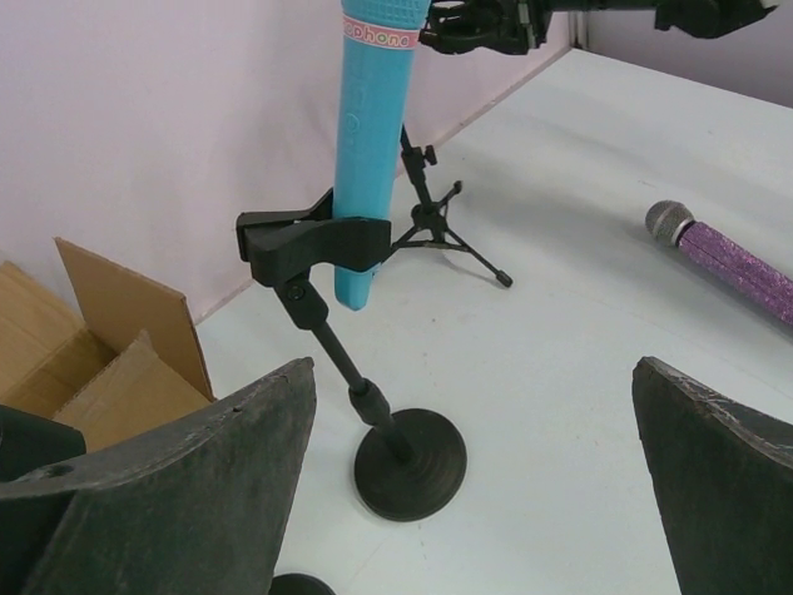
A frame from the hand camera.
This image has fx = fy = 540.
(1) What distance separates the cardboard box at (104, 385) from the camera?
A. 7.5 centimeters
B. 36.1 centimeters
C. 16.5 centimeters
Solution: B
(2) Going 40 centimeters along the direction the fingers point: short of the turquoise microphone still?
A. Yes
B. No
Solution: B
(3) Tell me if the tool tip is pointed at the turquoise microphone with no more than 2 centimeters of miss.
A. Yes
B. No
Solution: B
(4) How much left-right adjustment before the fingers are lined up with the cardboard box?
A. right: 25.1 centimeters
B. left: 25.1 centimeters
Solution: B
